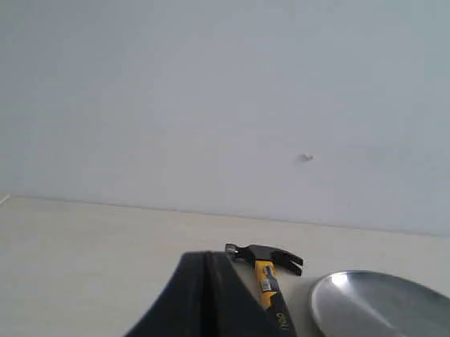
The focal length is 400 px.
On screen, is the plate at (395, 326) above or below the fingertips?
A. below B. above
A. below
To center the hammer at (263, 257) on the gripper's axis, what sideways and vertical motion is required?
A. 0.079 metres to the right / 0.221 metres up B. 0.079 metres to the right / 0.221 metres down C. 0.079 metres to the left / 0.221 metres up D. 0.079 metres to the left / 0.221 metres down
B. 0.079 metres to the right / 0.221 metres down
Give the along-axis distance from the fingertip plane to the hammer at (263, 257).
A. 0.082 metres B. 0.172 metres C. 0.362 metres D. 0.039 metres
C. 0.362 metres
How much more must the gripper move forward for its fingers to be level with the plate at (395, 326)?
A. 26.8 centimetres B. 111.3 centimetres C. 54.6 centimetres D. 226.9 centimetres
A. 26.8 centimetres
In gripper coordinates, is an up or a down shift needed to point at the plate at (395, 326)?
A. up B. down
B. down
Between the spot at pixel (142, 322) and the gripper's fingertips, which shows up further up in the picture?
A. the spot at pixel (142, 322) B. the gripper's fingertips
B. the gripper's fingertips
